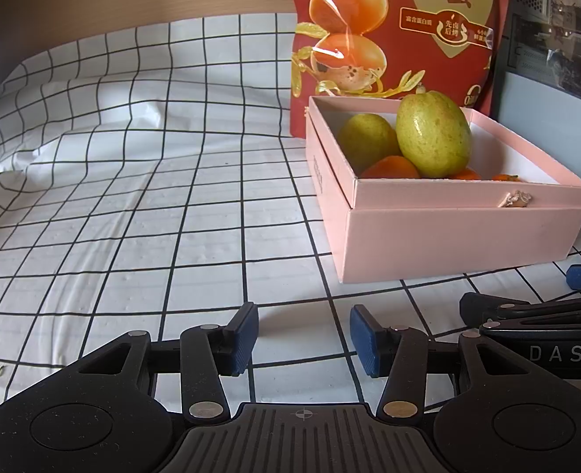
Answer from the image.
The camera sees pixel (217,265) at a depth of 20.7 cm.
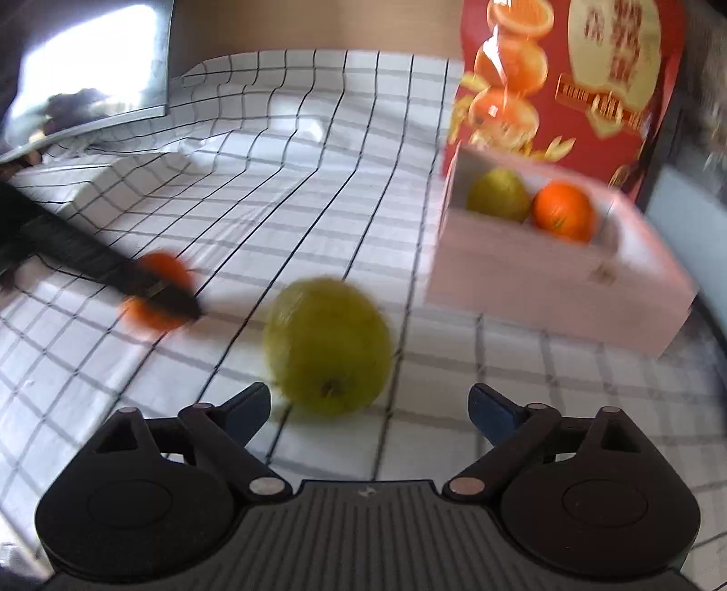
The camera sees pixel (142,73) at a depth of 30.2 cm.
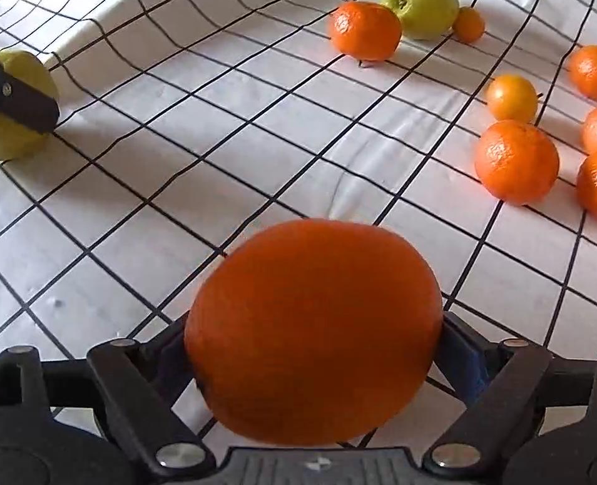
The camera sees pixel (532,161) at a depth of 20.2 cm.
